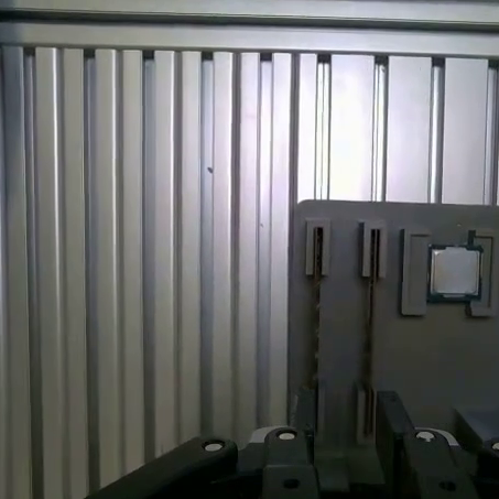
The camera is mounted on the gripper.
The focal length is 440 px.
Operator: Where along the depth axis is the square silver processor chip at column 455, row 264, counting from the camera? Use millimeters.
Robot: Looking through the camera, the square silver processor chip at column 455, row 264 is about 284 millimeters away.
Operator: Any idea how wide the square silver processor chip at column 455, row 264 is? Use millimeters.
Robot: The square silver processor chip at column 455, row 264 has a width of 33 millimeters.
